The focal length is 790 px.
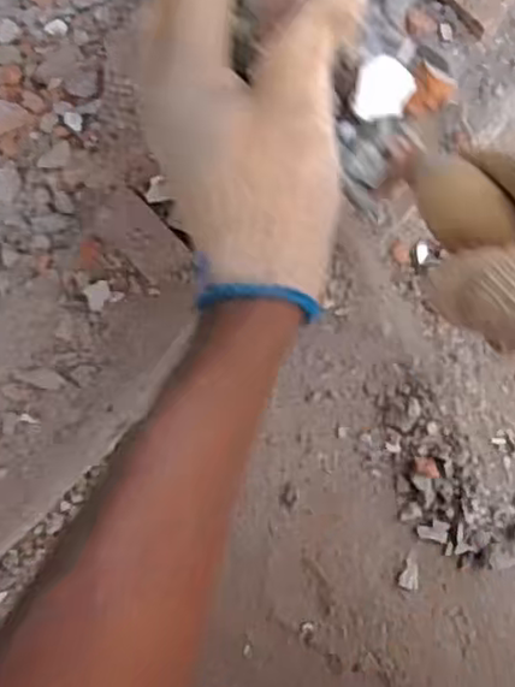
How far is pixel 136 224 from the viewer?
18.94 inches

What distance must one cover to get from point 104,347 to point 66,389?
0.108ft

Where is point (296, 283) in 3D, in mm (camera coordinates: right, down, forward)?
(18, -26, 336)

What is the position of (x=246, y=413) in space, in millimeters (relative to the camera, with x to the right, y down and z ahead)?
(-3, 28, 338)

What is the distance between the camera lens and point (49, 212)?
0.51m

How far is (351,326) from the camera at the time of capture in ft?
1.82

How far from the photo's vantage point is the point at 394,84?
1.113 feet

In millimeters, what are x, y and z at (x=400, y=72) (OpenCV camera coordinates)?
(63, -120, 339)

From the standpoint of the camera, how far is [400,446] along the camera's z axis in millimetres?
545

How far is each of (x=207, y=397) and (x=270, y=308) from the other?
4.4 centimetres

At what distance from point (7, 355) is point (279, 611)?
24.4 cm

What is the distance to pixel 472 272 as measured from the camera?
25.8 cm

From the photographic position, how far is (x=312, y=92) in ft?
1.06

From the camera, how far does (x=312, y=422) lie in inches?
22.03

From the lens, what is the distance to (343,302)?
554 mm

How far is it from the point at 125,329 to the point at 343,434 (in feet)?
0.55

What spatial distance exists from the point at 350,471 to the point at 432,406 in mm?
74

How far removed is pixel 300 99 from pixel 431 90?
0.07 metres
